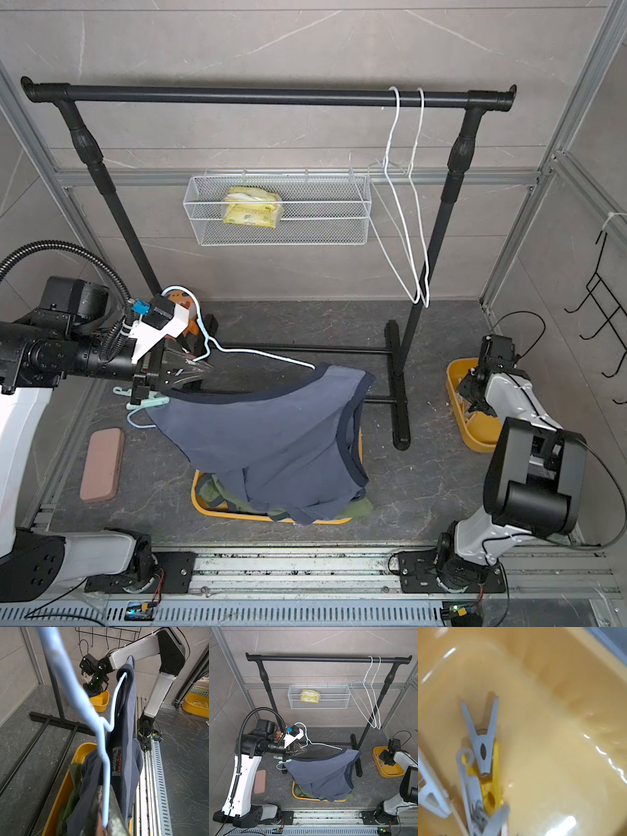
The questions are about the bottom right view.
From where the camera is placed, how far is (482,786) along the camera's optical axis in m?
0.142

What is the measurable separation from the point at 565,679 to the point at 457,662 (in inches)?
3.33

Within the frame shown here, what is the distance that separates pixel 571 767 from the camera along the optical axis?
0.543ft

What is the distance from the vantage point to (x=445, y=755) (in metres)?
0.150

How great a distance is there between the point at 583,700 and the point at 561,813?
0.084 m

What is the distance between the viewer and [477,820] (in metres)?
0.139

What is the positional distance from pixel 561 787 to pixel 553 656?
0.093 m

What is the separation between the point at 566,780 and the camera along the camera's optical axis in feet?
0.540

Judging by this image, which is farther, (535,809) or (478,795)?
(535,809)

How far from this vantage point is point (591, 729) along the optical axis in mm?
164

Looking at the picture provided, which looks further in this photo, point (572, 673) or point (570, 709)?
point (570, 709)

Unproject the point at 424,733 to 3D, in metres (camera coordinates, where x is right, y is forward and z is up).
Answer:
(-0.082, 0.148, -0.001)

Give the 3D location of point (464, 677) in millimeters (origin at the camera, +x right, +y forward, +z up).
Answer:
(-48, 155, 42)

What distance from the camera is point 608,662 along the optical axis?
106mm

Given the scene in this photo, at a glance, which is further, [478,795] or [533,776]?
[533,776]

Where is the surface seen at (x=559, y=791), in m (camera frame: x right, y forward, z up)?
(0.028, 0.164, -0.045)

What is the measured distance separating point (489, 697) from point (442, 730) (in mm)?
46

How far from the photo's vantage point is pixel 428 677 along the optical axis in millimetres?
148

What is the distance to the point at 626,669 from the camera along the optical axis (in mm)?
106

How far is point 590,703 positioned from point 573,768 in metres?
0.051
